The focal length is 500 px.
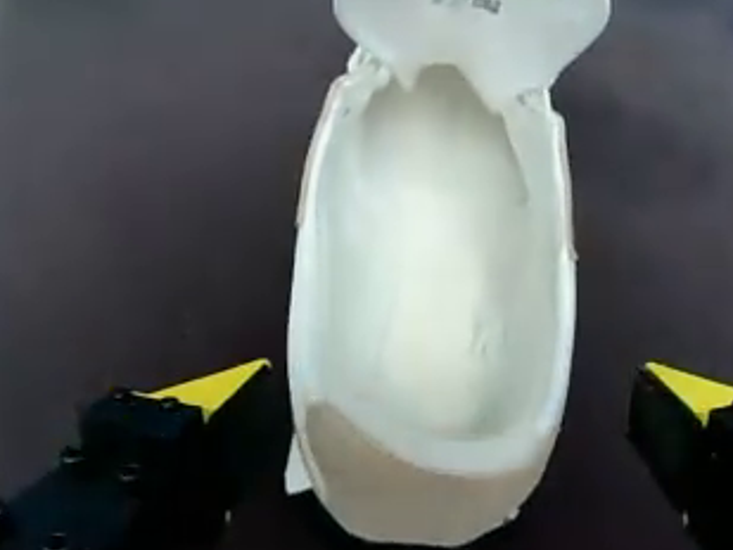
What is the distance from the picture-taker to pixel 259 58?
12.36 inches

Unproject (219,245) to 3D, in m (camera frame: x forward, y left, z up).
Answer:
(0.249, 0.075, 0.013)

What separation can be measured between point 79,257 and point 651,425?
0.27 metres

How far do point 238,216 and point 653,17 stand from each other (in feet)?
1.32

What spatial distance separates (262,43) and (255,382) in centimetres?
28.7

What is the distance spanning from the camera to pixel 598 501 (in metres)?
0.19

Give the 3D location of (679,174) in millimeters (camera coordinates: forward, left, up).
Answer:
(275, -202, 60)

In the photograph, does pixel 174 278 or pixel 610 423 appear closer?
pixel 610 423

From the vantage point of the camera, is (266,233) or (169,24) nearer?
(266,233)

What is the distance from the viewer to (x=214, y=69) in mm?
309

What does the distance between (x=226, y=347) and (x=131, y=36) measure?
10.22 inches

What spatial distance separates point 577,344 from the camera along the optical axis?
0.23 m

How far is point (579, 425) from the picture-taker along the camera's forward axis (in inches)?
8.25

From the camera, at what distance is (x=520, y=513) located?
19.3cm

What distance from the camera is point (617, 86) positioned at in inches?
12.28

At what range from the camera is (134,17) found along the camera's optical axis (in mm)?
337
